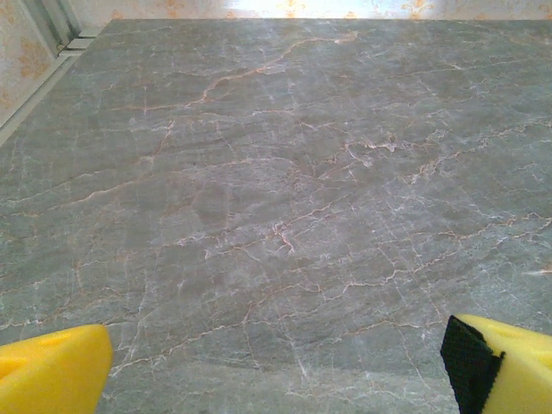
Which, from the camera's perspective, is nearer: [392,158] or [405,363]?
[405,363]

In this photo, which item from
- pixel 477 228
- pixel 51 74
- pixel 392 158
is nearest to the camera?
pixel 477 228

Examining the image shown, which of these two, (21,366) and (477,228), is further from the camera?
(477,228)

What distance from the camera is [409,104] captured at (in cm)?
27.7

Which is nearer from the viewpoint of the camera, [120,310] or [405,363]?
[405,363]

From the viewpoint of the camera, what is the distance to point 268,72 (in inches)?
12.41

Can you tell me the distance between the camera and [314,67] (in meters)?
0.318

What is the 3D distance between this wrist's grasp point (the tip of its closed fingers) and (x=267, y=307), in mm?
81

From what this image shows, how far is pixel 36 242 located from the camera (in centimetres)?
20.3

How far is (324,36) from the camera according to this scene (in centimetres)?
35.7

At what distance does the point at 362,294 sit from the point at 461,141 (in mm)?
150

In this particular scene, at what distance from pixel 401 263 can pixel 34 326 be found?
0.195m

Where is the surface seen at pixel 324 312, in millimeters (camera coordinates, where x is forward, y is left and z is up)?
(170, -27, -53)

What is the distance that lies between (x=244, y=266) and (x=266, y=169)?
2.98 inches

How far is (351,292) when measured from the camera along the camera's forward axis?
176 mm

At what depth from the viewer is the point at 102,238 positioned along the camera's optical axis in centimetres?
20.3

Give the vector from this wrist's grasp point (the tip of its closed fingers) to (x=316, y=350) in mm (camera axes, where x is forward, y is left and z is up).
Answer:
(65, -20, -32)

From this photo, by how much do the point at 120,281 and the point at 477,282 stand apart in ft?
0.628

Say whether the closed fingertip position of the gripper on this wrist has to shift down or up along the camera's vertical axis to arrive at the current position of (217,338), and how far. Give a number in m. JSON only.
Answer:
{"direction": "down", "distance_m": 0.029}

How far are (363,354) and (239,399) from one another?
0.060 metres

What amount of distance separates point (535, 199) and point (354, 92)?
154 millimetres

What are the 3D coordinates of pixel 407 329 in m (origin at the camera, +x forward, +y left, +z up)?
(0.164, -0.066, -0.059)

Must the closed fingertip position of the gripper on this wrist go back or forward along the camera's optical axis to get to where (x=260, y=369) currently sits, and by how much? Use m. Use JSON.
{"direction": "forward", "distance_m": 0.061}

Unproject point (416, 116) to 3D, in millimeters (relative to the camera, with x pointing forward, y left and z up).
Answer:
(267, -114, 73)

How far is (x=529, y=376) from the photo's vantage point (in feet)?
0.210

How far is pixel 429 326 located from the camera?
6.45 inches

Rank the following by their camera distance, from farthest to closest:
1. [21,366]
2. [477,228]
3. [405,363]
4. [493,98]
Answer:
[493,98] → [477,228] → [405,363] → [21,366]
